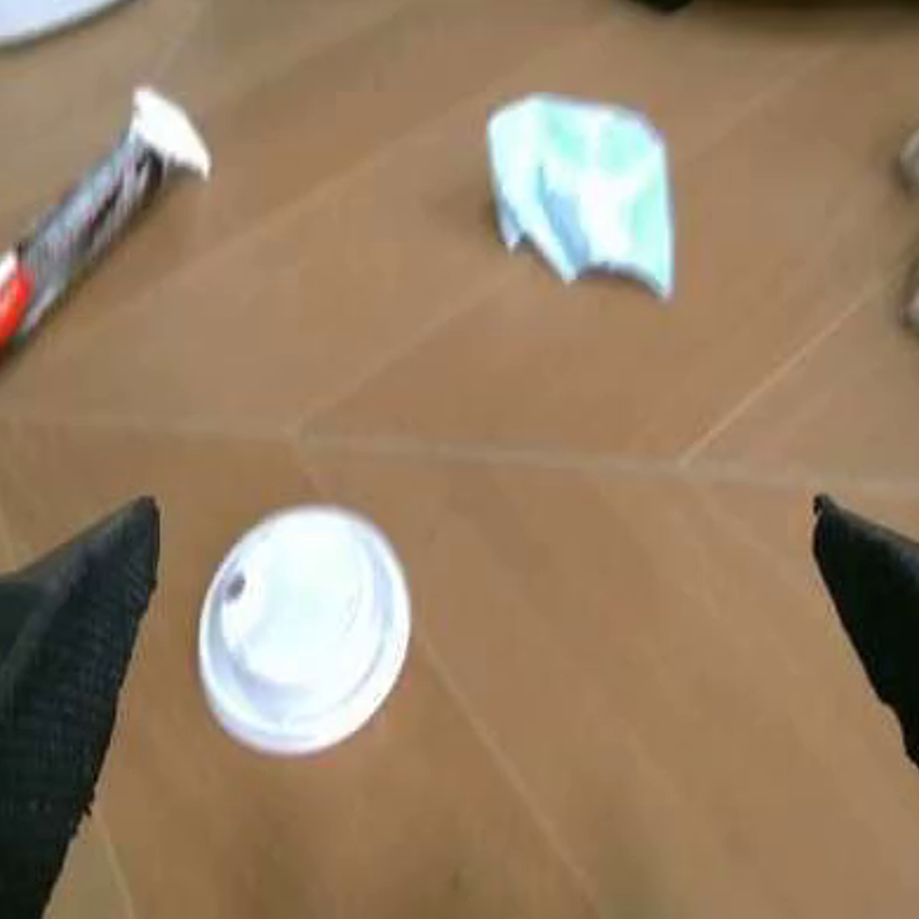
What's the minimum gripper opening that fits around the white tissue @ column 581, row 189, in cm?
The white tissue @ column 581, row 189: about 10.9 cm.
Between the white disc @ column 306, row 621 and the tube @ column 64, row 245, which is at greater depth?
The tube is further away.
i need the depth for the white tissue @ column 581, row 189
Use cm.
Somewhere near 44.2 cm.
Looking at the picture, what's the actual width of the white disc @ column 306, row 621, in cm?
I'd estimate 9.5 cm.
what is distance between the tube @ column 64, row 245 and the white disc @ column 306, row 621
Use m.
Close to 0.269 m.
